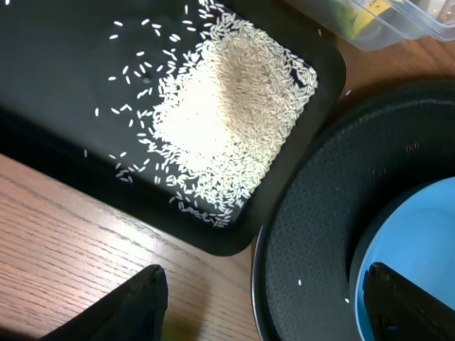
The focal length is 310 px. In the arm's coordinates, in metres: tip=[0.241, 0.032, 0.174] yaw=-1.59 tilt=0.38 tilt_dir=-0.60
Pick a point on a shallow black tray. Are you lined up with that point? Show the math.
Shallow black tray: at (40, 58)
Spot straight below the gripper: (221, 180)
Error right in the picture ≈ -0.136 m
Error up in the picture ≈ 0.097 m
Picture right, in the arm's axes = (cos(yaw), sin(yaw)) = (cos(-1.59), sin(-1.59)) = (-0.019, -1.000)
Picture up, in the arm's axes = (-sin(yaw), cos(yaw)) = (1.000, -0.019)
Move = error right × picture right + error up × picture up = -0.136 × (-0.019, -1.000) + 0.097 × (1.000, -0.019) = (0.100, 0.134) m
New position = tip + move = (0.241, 0.032) + (0.100, 0.134) = (0.341, 0.166) m
Length of the move = √(0.100² + 0.134²) = 0.167 m
Lined up (within 0.02 m)? 0.167 ≥ 0.02, so no
